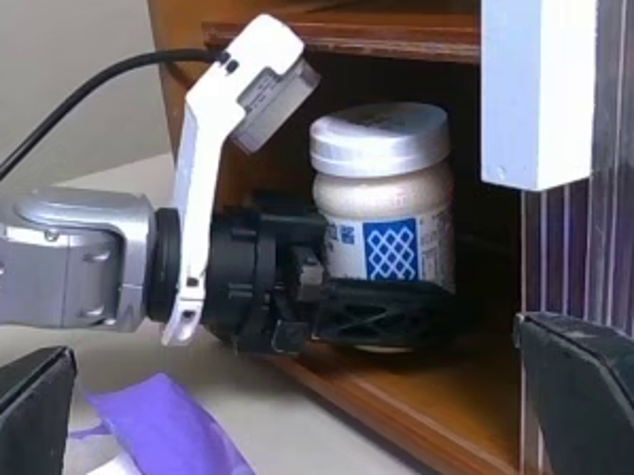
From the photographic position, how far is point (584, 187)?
9.12 inches

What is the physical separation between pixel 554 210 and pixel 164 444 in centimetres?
12.6

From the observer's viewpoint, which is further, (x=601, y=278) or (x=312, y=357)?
(x=312, y=357)

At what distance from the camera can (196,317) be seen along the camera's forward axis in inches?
11.98

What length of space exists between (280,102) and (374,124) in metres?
0.04

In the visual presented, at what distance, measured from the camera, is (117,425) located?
236 millimetres

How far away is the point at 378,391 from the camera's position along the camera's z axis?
13.02 inches

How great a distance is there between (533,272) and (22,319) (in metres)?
0.17

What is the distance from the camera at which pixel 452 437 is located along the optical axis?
0.30 meters

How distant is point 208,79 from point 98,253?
0.07 meters

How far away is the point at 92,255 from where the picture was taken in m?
0.29

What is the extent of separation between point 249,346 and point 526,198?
128mm

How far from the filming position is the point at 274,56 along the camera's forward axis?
0.30m

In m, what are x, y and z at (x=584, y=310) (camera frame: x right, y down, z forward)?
(0.073, 0.021, 0.241)

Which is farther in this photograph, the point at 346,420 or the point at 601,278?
the point at 346,420

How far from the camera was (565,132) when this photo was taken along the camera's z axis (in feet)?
0.71

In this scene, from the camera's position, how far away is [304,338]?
320 millimetres

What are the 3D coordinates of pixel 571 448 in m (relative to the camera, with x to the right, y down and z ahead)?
(0.029, 0.024, 0.098)

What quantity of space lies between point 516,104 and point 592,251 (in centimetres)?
5.0

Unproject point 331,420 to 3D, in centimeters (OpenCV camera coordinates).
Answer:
(0.6, 8.0, 36.0)
